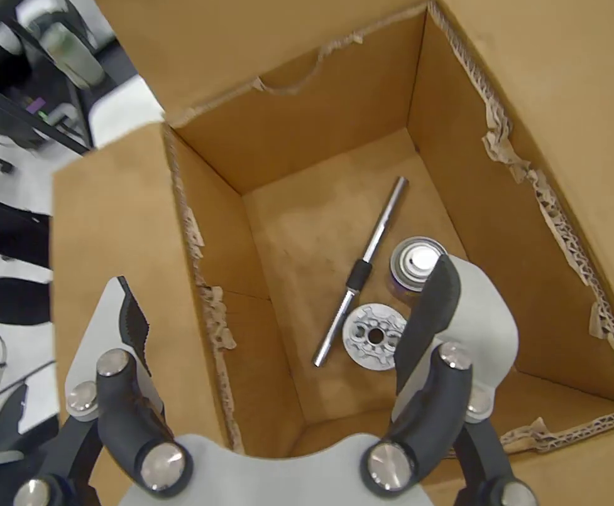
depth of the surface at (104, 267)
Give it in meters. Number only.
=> 0.226
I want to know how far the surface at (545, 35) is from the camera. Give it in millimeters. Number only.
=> 190
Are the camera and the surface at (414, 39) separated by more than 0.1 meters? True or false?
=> true
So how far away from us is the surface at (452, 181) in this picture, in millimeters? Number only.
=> 291
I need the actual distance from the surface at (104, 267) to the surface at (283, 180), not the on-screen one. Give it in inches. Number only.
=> 8.9
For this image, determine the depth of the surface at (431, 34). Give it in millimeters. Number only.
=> 229
